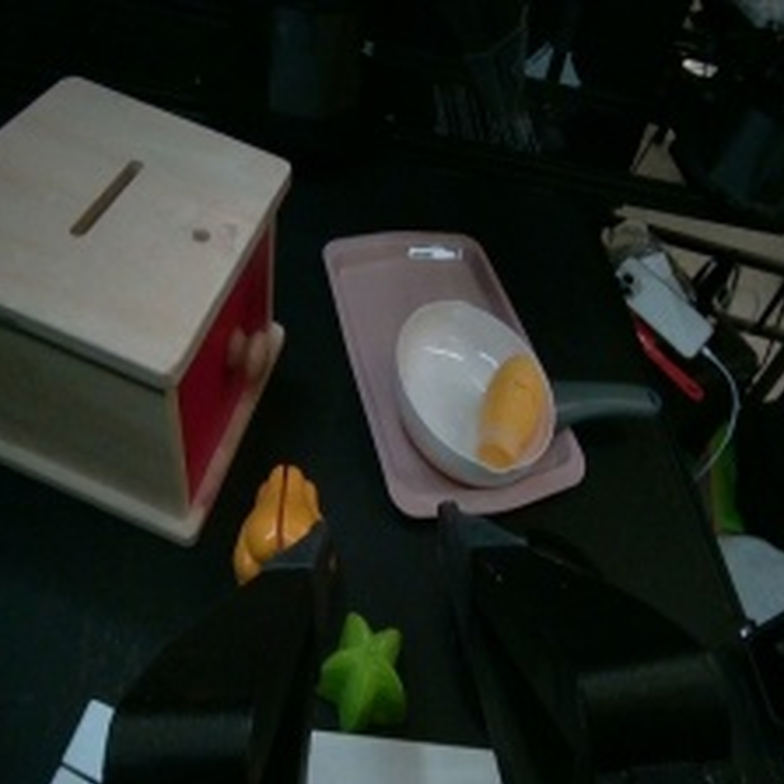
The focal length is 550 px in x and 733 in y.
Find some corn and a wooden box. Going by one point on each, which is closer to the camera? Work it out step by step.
Corn: at (519, 418), depth ≈ 34.4 cm
Wooden box: at (120, 281), depth ≈ 23.4 cm
Comparison: 23.4 < 34.4
Answer: wooden box
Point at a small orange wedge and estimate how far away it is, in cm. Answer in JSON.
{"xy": [274, 526], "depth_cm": 27.1}
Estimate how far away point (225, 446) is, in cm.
31.6
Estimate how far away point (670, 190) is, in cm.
64.5
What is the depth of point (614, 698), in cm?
7.2
